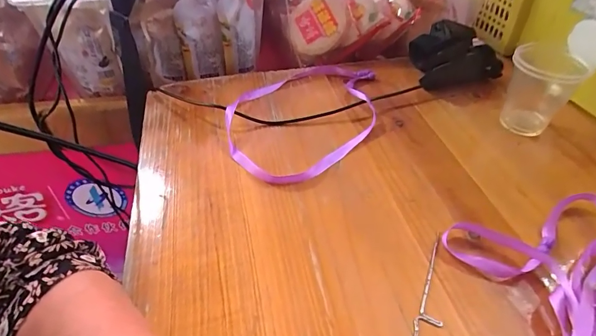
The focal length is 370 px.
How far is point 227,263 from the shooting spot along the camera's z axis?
27.5cm

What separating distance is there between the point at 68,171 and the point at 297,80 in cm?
38.9

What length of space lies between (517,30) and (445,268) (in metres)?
0.41

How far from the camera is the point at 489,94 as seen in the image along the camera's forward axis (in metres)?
0.44

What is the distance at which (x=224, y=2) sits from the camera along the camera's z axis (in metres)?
0.46

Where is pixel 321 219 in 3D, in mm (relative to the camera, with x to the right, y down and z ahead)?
(20, 43, 304)

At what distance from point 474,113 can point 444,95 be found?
4.0 cm

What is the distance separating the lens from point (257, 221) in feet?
0.98

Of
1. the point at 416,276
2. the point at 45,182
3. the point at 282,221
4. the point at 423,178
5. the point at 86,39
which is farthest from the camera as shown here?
the point at 45,182

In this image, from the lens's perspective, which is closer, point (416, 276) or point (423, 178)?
point (416, 276)

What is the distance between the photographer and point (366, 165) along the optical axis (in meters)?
0.35

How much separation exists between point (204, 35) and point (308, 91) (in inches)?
6.22

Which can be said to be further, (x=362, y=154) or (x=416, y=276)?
(x=362, y=154)

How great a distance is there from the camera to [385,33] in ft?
1.70

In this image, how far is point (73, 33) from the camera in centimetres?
44.4

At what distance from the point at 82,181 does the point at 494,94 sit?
23.57 inches

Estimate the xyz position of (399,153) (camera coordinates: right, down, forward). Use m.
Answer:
(0.100, -0.015, 0.362)

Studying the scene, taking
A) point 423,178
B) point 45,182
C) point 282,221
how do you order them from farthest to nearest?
point 45,182
point 423,178
point 282,221

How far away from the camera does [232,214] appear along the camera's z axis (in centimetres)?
30.7

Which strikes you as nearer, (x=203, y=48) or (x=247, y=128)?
(x=247, y=128)

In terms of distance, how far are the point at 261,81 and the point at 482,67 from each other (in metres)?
0.28

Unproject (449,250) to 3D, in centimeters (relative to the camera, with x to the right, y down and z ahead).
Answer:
(11.6, 6.3, 28.0)

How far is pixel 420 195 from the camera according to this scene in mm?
323
